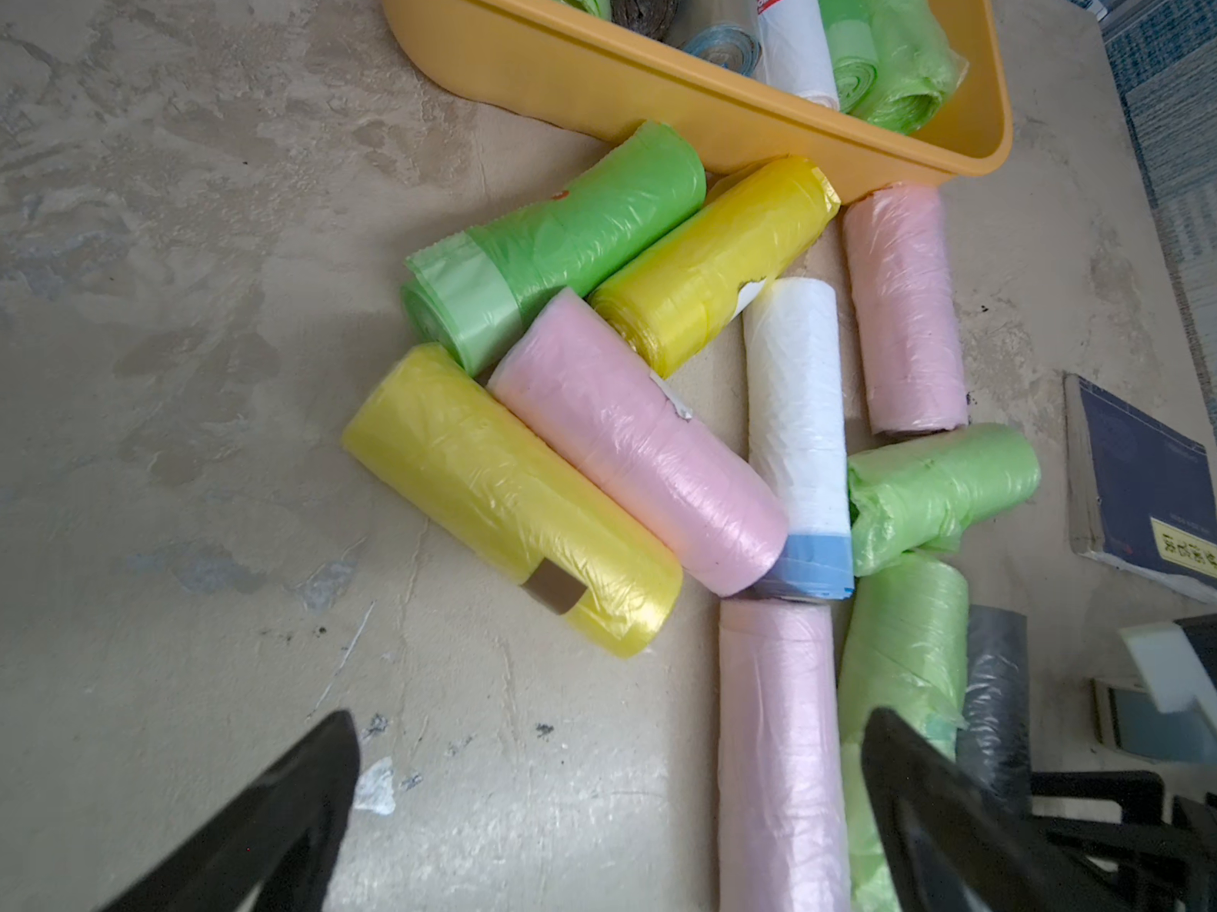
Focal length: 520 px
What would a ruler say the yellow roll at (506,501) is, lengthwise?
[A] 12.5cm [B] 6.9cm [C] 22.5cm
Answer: A
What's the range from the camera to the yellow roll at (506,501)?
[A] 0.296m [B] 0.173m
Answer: B
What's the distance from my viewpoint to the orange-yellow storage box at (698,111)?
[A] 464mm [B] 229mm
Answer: B
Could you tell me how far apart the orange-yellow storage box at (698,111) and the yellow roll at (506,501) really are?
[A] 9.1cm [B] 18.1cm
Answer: B
